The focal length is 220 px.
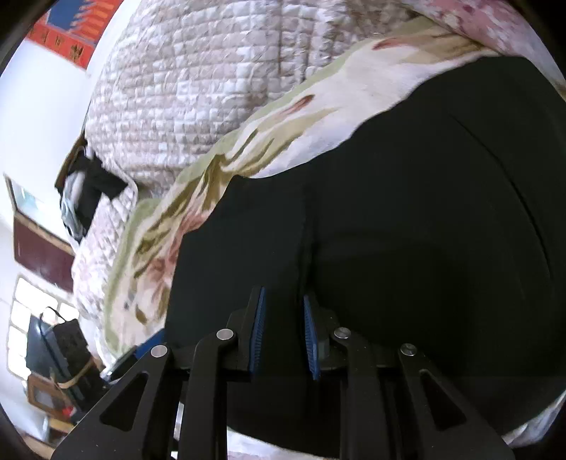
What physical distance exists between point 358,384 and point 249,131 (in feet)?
1.17

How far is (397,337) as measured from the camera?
0.08 metres

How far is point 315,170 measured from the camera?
0.519ft

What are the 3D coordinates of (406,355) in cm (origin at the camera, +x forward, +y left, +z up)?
(6.1, -4.6, -4.3)

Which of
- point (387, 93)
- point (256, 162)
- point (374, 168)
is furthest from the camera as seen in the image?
point (256, 162)

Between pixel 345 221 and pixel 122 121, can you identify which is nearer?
pixel 345 221

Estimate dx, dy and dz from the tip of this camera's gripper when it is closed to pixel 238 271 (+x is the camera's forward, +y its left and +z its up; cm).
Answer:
(3.4, 3.4, 1.0)

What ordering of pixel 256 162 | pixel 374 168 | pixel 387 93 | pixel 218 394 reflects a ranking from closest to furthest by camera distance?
pixel 218 394
pixel 374 168
pixel 387 93
pixel 256 162

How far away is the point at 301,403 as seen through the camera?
0.08 m

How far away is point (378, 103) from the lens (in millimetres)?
165

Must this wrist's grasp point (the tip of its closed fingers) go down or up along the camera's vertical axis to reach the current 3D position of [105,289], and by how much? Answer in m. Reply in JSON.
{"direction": "down", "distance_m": 0.101}

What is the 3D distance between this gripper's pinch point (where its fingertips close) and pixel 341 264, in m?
0.04

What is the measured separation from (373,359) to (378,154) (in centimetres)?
10.7

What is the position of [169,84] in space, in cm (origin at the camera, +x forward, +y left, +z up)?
(37.3, 26.8, 36.3)

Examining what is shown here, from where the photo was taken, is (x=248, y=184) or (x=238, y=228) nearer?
(x=238, y=228)

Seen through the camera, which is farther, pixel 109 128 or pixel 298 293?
pixel 109 128

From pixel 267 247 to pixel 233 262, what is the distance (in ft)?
0.12

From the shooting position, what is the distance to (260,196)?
0.623 ft

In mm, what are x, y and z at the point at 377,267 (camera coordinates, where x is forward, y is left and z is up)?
(96, -46, -15)

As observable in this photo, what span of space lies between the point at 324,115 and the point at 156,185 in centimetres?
57.5

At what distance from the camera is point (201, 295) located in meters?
0.18

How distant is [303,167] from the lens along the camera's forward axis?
17.1cm

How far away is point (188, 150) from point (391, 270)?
1.790 ft

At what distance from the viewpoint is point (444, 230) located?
0.243 feet

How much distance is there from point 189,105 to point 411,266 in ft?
1.72

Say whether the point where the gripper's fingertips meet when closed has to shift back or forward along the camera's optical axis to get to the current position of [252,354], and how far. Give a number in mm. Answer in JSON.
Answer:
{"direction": "back", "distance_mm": 59}

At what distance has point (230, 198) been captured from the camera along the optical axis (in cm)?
22.1
